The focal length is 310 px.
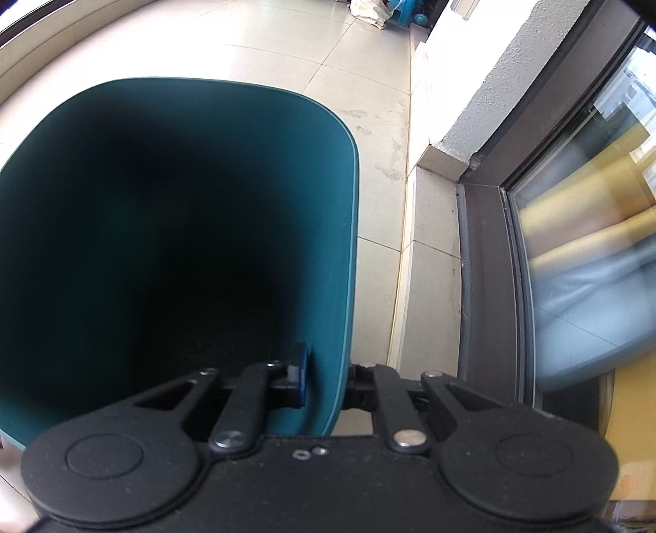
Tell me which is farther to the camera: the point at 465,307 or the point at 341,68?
the point at 341,68

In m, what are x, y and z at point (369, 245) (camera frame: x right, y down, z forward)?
(0.075, -0.055, 0.514)

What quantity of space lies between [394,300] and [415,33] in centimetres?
164.8

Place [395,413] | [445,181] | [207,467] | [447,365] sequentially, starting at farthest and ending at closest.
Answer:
[445,181] → [447,365] → [395,413] → [207,467]

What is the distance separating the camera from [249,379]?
0.086m

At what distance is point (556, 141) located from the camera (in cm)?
34.0

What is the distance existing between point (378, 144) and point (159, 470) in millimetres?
715

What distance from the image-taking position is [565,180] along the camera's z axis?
34.0 centimetres

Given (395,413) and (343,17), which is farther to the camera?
(343,17)

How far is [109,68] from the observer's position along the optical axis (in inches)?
23.26

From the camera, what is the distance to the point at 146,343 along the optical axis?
0.826 feet

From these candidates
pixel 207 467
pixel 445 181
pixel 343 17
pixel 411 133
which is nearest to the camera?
pixel 207 467

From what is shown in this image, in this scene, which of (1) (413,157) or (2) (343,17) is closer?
(1) (413,157)

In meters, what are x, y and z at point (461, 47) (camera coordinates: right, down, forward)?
(0.362, -0.614, 0.576)

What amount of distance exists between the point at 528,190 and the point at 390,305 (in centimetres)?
31.0

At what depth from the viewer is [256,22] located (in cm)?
88.1

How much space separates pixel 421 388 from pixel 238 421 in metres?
0.056

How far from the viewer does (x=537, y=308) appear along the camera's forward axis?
1.181ft

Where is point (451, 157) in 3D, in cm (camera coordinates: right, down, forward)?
(26.6, -25.4, 56.7)

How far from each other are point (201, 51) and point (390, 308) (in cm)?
93.5

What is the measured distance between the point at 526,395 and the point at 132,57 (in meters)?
1.277

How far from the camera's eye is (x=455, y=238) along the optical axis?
0.520 metres

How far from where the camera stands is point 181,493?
3.7cm
